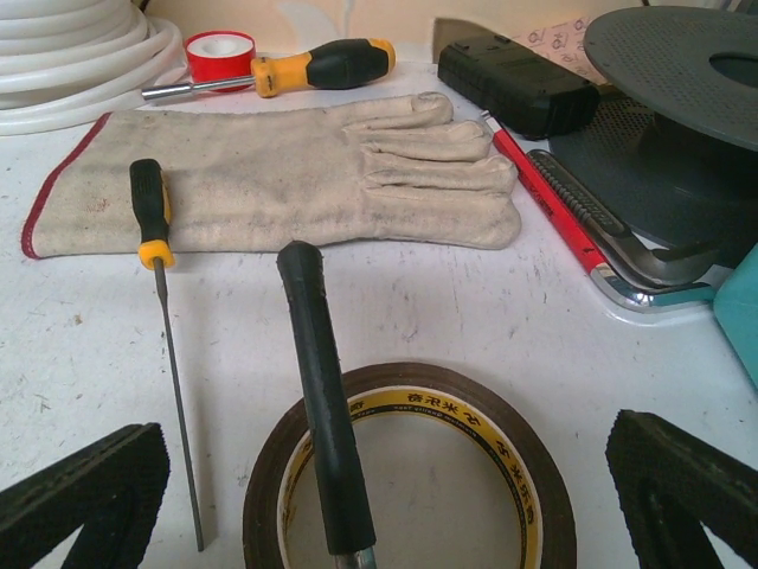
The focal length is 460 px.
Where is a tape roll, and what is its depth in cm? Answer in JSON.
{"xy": [217, 53], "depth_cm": 33.8}
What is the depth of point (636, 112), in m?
0.35
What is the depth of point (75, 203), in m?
0.22
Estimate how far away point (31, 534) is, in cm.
6.2
